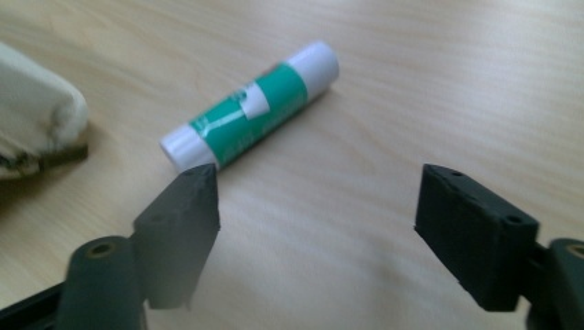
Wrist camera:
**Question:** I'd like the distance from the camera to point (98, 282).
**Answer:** Around 0.053 m

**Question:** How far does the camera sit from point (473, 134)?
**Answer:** Around 0.160 m

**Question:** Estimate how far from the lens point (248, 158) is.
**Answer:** Around 0.152 m

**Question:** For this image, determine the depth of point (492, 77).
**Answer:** Around 0.182 m

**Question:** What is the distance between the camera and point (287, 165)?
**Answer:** Around 0.150 m

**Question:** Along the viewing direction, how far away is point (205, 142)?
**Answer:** Around 0.131 m

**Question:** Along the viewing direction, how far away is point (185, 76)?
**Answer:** Around 0.186 m

